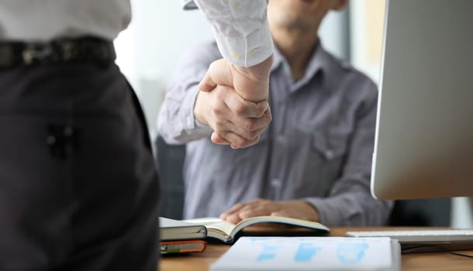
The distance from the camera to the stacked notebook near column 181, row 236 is 1.69 m.
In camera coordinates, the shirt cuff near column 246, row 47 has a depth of 1.48 m.
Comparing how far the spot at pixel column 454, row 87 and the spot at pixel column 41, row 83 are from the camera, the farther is the spot at pixel column 454, row 87.
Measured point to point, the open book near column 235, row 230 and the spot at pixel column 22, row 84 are 0.70 m apart.
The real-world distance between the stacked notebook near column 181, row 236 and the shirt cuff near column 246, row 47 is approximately 0.39 m.
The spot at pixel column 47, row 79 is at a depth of 1.22 m.
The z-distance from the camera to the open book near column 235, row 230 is 1.81 m.
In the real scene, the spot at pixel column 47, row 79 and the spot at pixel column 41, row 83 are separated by 0.01 m, point to point.
